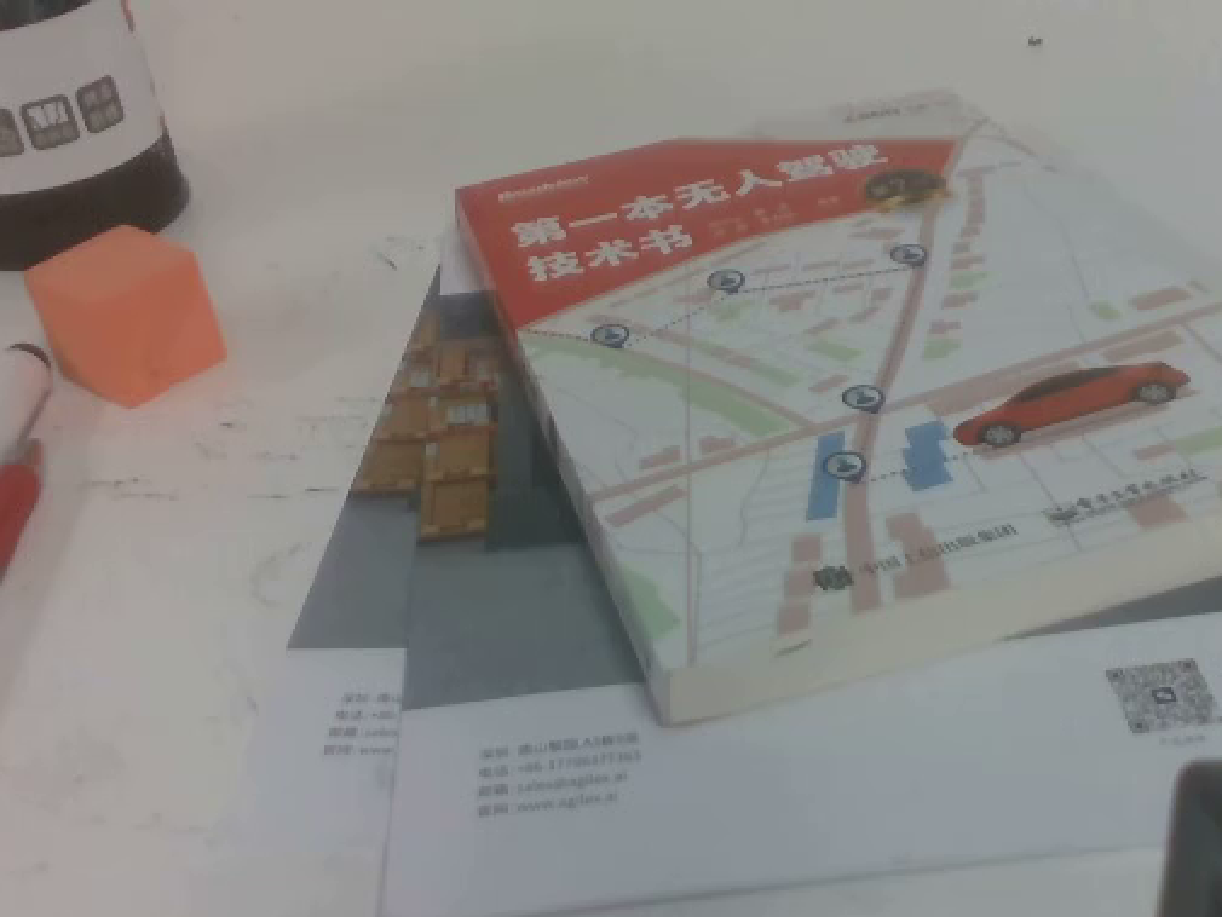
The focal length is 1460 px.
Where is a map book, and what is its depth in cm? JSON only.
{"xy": [886, 400], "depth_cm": 36.3}
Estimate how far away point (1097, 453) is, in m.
0.337
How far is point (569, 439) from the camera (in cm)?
36.4
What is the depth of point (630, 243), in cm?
44.5
